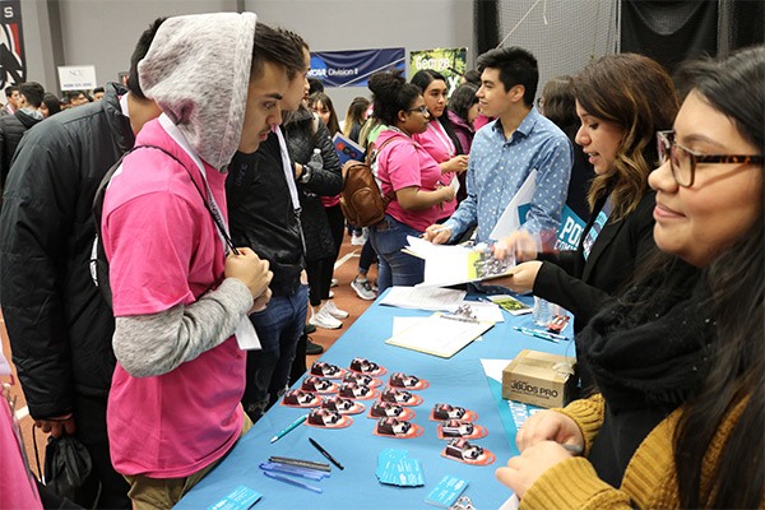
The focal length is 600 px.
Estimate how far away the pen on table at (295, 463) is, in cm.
131.9
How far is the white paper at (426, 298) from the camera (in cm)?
249.3
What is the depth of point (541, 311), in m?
2.209
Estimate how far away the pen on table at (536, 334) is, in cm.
208.6
